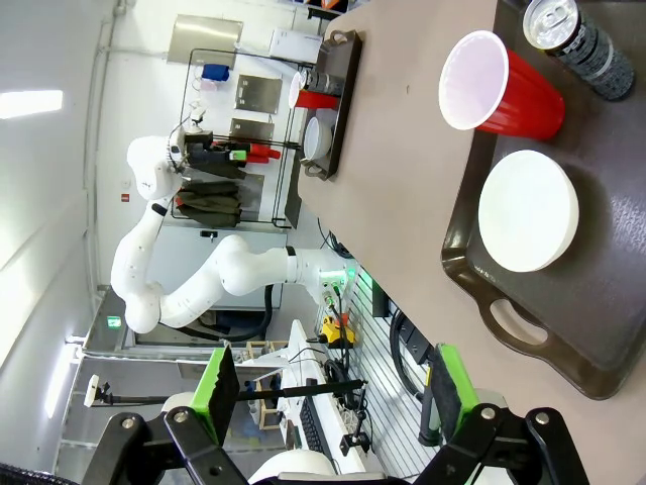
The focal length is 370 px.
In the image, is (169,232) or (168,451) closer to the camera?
(168,451)

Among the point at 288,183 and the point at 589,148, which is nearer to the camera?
the point at 589,148

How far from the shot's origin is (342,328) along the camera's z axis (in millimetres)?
1067

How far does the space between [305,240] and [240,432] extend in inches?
88.62

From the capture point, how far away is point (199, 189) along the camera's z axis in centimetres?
422.6

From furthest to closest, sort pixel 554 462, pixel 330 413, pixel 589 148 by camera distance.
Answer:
1. pixel 330 413
2. pixel 589 148
3. pixel 554 462

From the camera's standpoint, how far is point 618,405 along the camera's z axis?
226 mm

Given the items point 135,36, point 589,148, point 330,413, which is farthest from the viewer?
point 135,36

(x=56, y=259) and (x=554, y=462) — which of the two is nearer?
(x=554, y=462)

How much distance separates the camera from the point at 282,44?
12.827 ft

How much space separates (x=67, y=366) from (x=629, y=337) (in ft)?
13.54

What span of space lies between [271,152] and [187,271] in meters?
1.94

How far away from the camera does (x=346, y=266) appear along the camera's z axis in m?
1.12

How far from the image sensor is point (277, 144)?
454.5 cm

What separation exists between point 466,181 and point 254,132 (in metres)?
4.34

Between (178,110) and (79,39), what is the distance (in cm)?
155.8

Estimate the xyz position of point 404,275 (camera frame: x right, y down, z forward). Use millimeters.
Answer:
(133, 42, 592)

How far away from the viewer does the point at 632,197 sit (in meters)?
0.23

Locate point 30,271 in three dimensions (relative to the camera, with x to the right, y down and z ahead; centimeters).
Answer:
(-235.5, 17.3, 225.8)

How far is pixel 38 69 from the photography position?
2.00 meters

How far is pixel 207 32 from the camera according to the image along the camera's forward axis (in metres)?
3.69

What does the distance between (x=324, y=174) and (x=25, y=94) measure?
2.55 metres

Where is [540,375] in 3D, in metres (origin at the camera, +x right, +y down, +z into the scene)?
(0.228, 0.132, 0.321)
